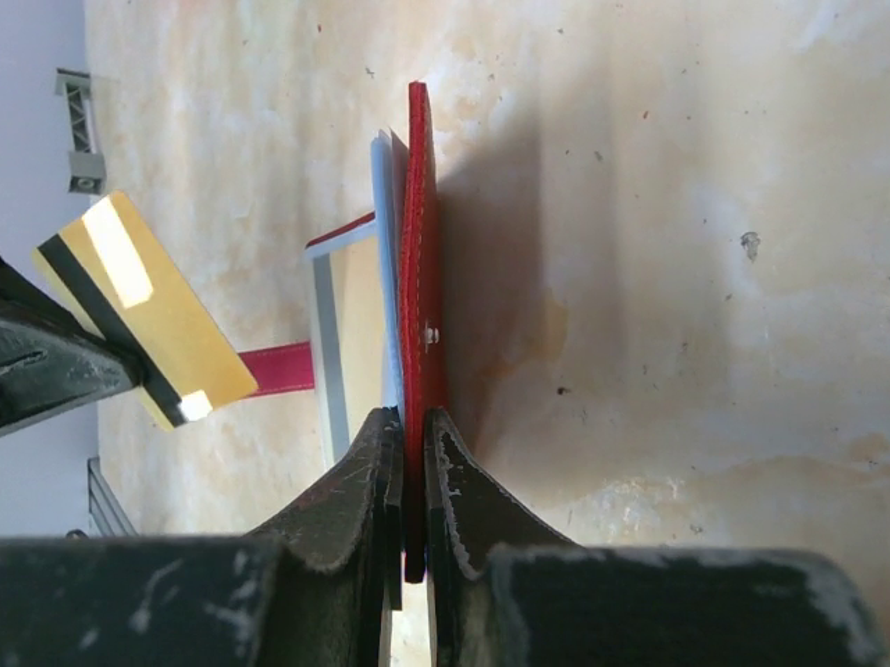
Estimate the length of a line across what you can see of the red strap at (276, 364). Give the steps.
Actual size ≈ 2.1 cm
Endpoints: (274, 347), (280, 392)
Size in the image = √((280 - 274)² + (392 - 347)²) = 45 px
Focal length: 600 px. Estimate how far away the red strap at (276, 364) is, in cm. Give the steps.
Distance = focal length × actual size / size in the image = 600 × 2.1 / 45 = 28.0 cm
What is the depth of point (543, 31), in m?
0.161
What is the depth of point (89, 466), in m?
0.776
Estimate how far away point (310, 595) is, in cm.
4.0
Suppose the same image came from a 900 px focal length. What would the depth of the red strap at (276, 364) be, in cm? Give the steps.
Distance = focal length × actual size / size in the image = 900 × 2.1 / 45 = 42.0 cm
